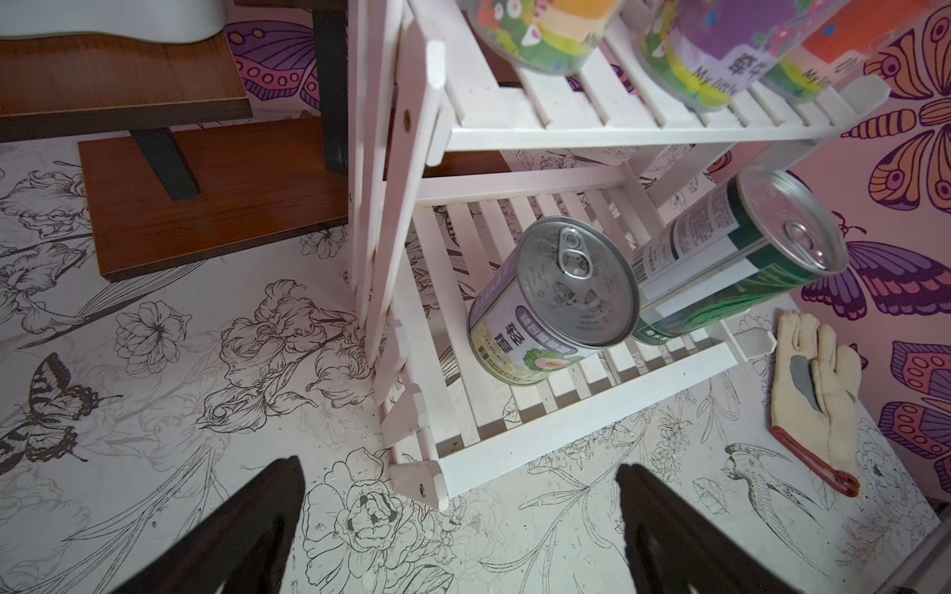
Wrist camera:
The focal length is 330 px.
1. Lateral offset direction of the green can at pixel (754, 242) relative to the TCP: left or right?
Right.
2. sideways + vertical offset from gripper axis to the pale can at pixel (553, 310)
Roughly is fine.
0.05m right / 0.00m up.
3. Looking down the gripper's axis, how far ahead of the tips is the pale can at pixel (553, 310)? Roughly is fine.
Around 0.08m.
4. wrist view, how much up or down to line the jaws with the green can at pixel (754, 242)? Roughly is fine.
0.03m up.
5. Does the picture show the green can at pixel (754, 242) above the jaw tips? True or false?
True.
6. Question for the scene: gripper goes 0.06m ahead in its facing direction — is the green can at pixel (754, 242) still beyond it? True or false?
True.
